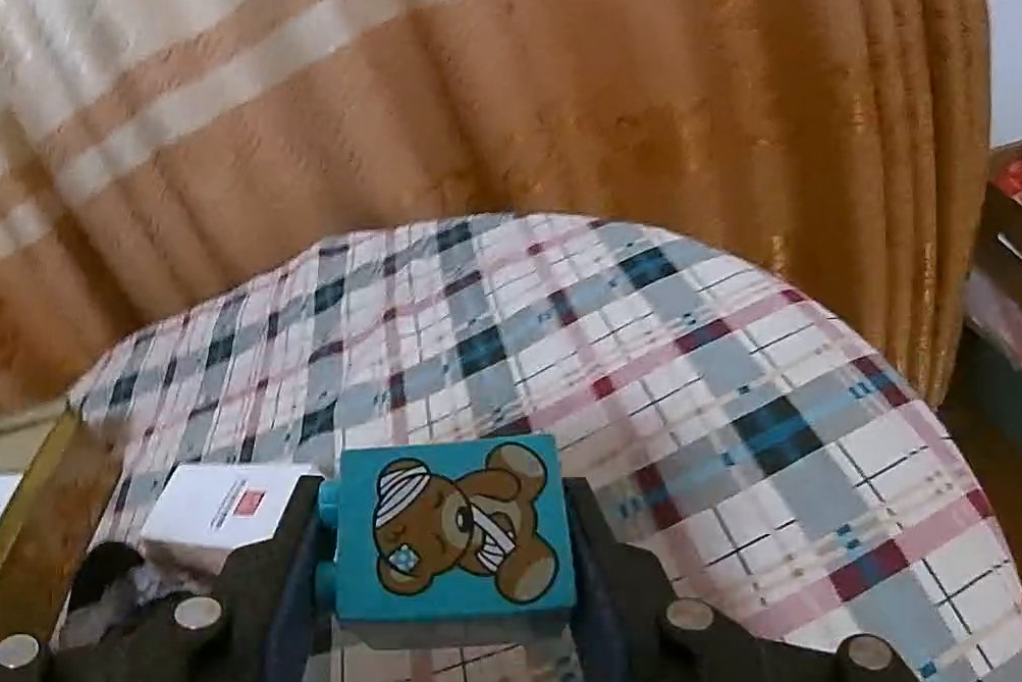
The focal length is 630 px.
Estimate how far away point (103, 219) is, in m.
0.469
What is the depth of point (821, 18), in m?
0.415
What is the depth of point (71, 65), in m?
0.395
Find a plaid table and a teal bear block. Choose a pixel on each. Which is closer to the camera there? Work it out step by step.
Plaid table: at (789, 446), depth ≈ 16.3 cm
Teal bear block: at (458, 527), depth ≈ 9.8 cm
Comparison: 9.8 < 16.3
Closer to the camera: teal bear block
